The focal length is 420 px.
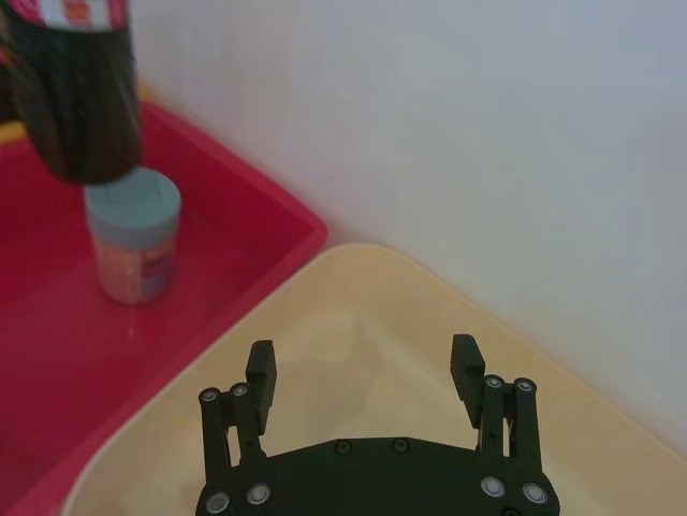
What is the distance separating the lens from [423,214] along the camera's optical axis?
28.1cm

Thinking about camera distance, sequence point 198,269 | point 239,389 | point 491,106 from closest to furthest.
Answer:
point 239,389, point 491,106, point 198,269

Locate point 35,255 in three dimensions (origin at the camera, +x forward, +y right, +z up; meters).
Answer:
(0.272, -0.202, 0.002)

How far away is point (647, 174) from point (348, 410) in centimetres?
21.8

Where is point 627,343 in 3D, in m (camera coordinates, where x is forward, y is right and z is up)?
(0.247, 0.167, -0.050)

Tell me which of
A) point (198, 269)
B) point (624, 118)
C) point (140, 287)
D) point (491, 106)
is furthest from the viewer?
point (198, 269)

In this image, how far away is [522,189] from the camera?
23.7 centimetres

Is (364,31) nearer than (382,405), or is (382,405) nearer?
(364,31)

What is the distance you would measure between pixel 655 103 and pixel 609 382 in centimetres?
16.8

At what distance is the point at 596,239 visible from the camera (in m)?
0.227

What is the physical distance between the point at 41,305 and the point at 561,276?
1.038ft

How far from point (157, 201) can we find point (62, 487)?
0.140 meters

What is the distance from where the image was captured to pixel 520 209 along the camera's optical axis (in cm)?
24.3

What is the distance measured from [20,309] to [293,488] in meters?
0.239

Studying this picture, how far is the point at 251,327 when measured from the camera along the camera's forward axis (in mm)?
222

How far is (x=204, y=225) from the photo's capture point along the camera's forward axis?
33.1 cm

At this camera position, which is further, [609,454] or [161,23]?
[161,23]

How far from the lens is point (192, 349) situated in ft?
0.667

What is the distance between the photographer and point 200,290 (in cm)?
29.9

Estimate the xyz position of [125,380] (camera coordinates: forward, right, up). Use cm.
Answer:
(24.9, -13.1, -7.3)

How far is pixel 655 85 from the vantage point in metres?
0.182

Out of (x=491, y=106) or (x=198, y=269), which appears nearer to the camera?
(x=491, y=106)

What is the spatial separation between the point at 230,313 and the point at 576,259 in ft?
0.643
